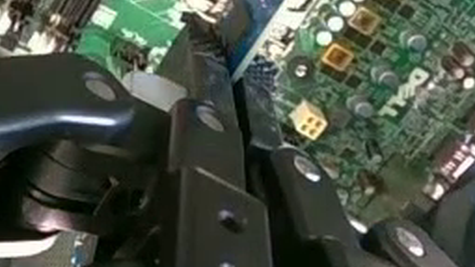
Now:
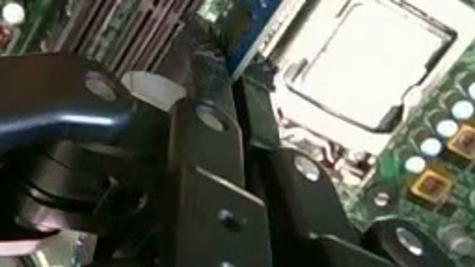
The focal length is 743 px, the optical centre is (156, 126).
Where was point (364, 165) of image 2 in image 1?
[286, 39]
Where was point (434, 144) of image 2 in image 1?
[338, 21]
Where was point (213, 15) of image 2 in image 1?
out of view
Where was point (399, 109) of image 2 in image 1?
out of view
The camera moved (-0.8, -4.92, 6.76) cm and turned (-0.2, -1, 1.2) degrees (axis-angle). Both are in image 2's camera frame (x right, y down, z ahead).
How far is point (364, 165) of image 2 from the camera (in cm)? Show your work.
Same point in image 1: (286, 39)
Lens distortion: small
Corrected for the turn = (286, 39) rotated by (0.2, 1, -1.2) degrees = (298, 33)
Parallax in y = 33 - 165 = -132 px
Pixels from centre = 33 - 126 = -93 px
Depth = (focal length * move down - pixels from centre * move ahead) / parallax = (743 * (-4.92) - (-93) * 6.76) / (-132) = (-3655.56 - (-628.68)) / (-132) = -3026.88 / (-132) = 22.9 cm
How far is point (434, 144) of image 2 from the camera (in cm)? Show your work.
Same point in image 1: (338, 21)
Lens distortion: small
Corrected for the turn = (338, 21) rotated by (0.2, 1, -1.2) degrees = (350, 14)
Parallax in y = 14 - 144 = -130 px
Pixels from centre = 14 - 126 = -112 px
Depth = (focal length * move down - pixels from centre * move ahead) / parallax = (743 * (-4.92) - (-112) * 6.76) / (-130) = (-3655.56 - (-757.12)) / (-130) = -2898.44 / (-130) = 22.3 cm
